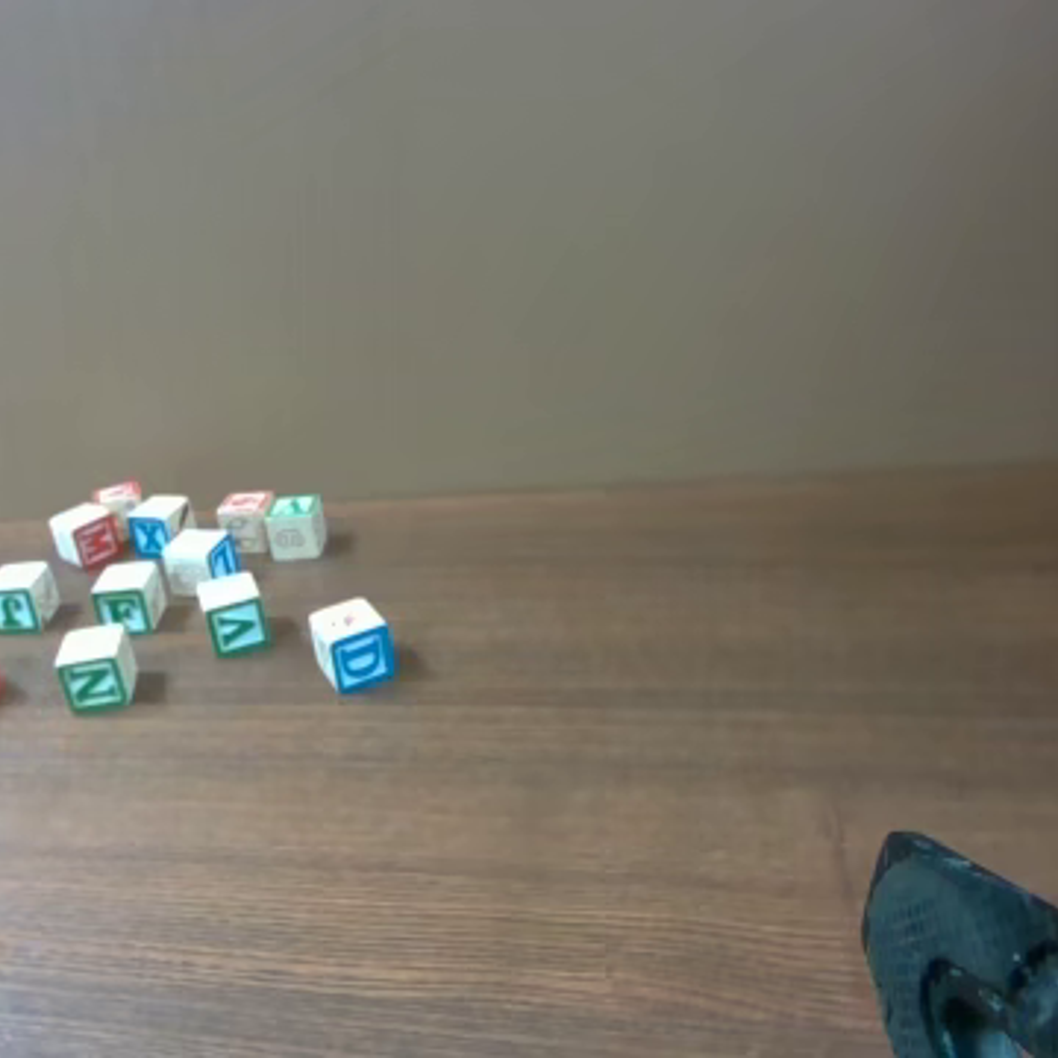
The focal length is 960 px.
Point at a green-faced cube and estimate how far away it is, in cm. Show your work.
Pixel: (95, 662)
Edges: (96, 627), (96, 712)
Apparent size = 712 - 627 = 85 px
Real size: about 4.2 cm
Depth = focal length * real size / apparent size = 960 * 4.2 / 85 = 47.4 cm
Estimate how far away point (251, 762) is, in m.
0.416
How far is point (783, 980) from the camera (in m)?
0.288
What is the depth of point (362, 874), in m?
0.351
